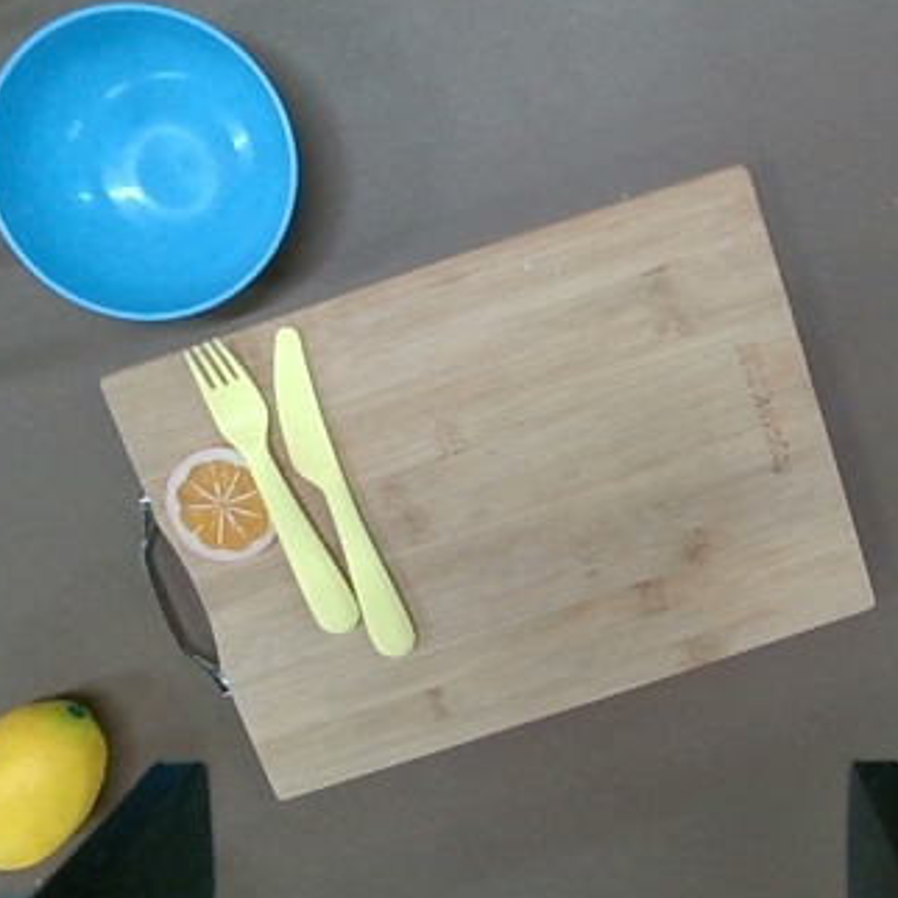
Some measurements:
Question: Would a photo of the blue bowl at (x=135, y=143) taken from the same distance as one of the orange at (x=216, y=503) show it smaller?
1: yes
2: no
Answer: 2

Question: Shooting from very close at one fixed distance, which of the orange at (x=216, y=503) or the blue bowl at (x=135, y=143) would need fewer photos stitched together to cover all of it?
1: the blue bowl
2: the orange
Answer: 2

